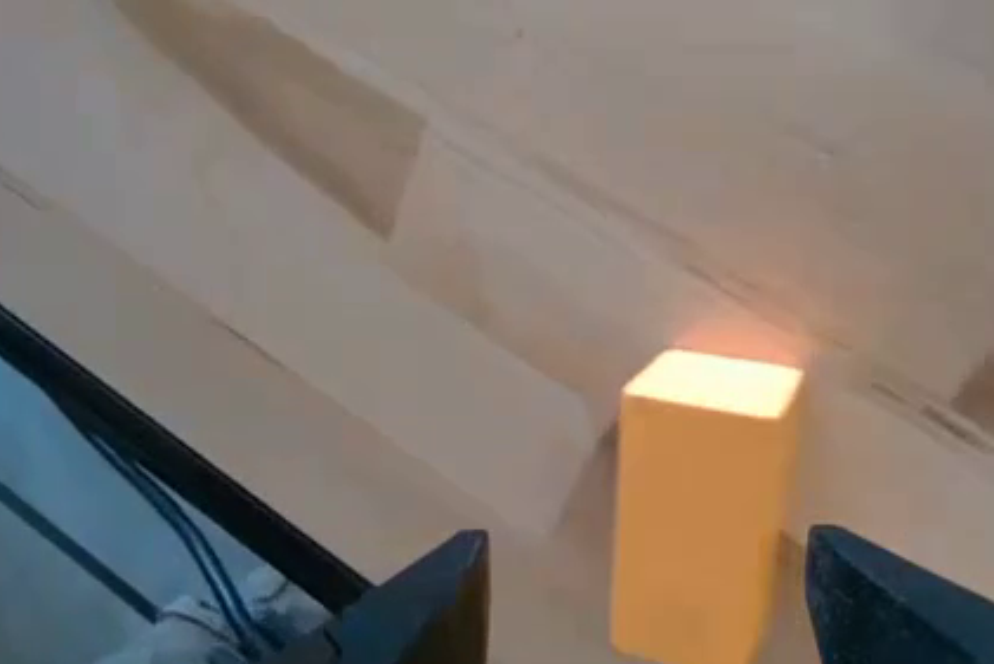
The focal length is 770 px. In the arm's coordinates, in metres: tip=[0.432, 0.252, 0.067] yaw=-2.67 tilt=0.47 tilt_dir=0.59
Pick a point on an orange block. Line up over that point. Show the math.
Orange block: at (714, 405)
Spot straight below the gripper: (732, 463)
Offset right in the image ≈ -0.004 m
Offset up in the image ≈ 0.010 m
Image right, in the arm's axes = (cos(yaw), sin(yaw)) = (cos(-2.67), sin(-2.67)) = (-0.891, -0.454)
Image up, in the arm's axes = (-sin(yaw), cos(yaw)) = (0.454, -0.891)
Move = offset right × image right + offset up × image up = -0.004 × (-0.891, -0.454) + 0.010 × (0.454, -0.891) = (0.008, -0.007) m
New position = tip + move = (0.432, 0.252) + (0.008, -0.007) = (0.440, 0.245) m
Distance to move = √(0.008² + (-0.007)²) = 0.011 m
Lined up before moving (within 0.02 m)? 0.011 < 0.02, so yes
